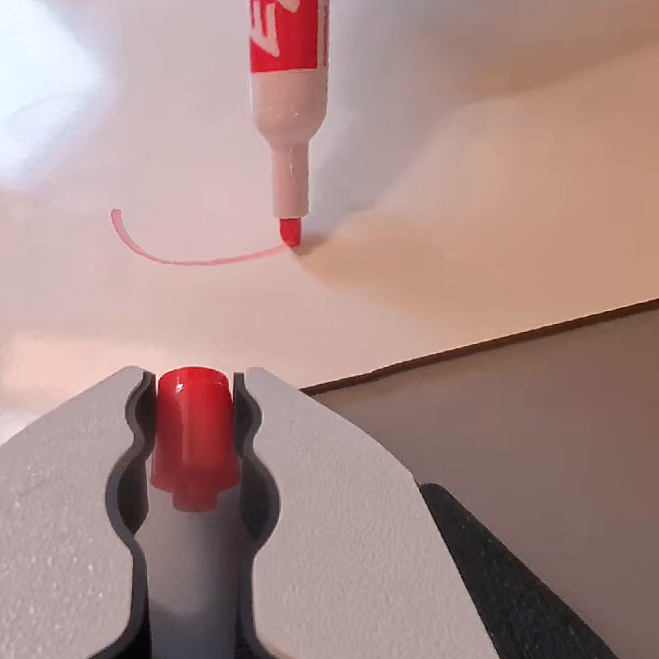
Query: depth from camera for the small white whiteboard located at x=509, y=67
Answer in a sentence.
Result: It's 182 millimetres away.
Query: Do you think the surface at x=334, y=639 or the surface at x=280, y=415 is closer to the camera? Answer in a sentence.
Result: It looks like the surface at x=334, y=639 is nearer.
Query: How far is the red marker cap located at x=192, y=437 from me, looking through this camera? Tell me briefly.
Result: Estimated at 121 millimetres.
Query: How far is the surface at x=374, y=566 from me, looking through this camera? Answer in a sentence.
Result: The camera is 81 millimetres from the surface at x=374, y=566.
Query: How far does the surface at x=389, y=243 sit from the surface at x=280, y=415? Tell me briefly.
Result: Around 69 millimetres, point to point.
